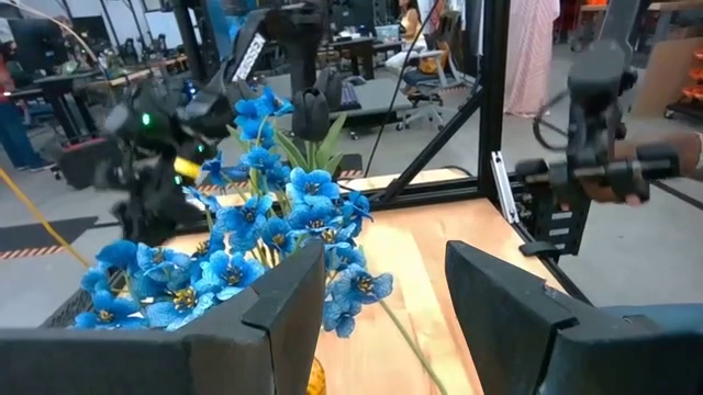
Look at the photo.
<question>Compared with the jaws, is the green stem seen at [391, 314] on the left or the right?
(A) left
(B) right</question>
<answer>(B) right</answer>
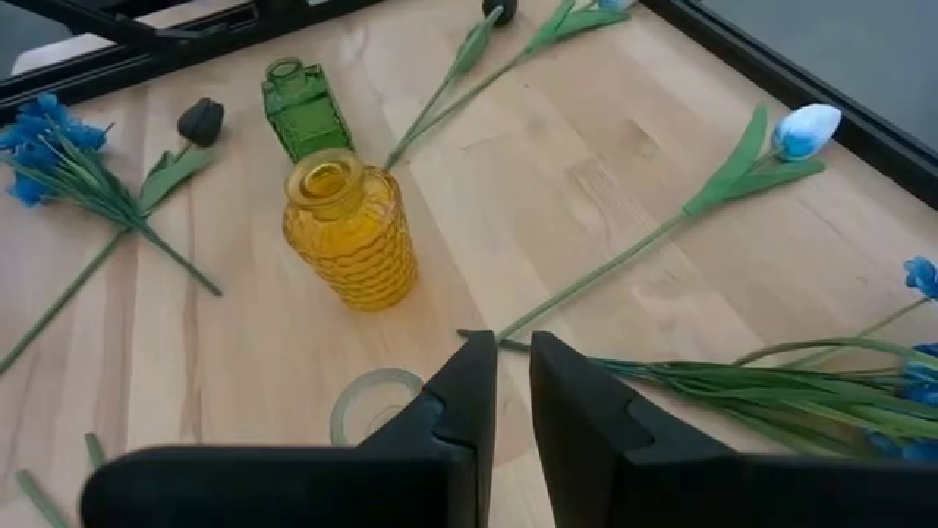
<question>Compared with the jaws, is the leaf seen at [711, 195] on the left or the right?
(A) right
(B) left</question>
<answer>(A) right</answer>
